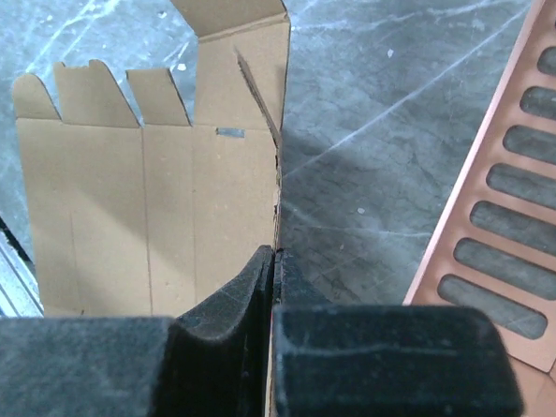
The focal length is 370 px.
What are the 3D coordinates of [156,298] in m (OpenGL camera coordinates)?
(-0.097, -0.072, -0.298)

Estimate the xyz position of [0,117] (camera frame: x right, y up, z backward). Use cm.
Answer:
(-32.2, 10.5, -43.4)

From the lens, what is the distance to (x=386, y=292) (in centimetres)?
23.5

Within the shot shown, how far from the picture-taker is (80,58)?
0.380 meters

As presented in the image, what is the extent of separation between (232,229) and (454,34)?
0.187 m

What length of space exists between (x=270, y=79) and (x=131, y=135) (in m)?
0.138

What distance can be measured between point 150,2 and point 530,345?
0.401m

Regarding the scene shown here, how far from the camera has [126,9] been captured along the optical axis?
0.357 m

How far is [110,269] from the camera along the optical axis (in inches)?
12.62

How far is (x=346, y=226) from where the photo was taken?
249mm

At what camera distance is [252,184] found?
0.209 metres

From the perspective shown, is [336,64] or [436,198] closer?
[436,198]

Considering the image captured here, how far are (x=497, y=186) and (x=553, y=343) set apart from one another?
0.090 m

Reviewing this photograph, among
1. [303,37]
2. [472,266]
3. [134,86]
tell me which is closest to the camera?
[472,266]

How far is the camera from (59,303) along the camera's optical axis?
348 millimetres

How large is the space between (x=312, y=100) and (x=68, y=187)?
0.213m

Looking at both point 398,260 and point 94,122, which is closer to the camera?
point 398,260

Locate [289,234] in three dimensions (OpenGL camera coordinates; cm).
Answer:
(0.9, -1.9, -26.6)

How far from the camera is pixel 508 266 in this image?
207 mm

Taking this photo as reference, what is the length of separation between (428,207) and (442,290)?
0.170 ft

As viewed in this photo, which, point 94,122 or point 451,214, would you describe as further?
point 94,122

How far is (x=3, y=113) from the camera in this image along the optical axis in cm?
43.2

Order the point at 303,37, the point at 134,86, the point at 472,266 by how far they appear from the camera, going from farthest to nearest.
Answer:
1. the point at 303,37
2. the point at 134,86
3. the point at 472,266
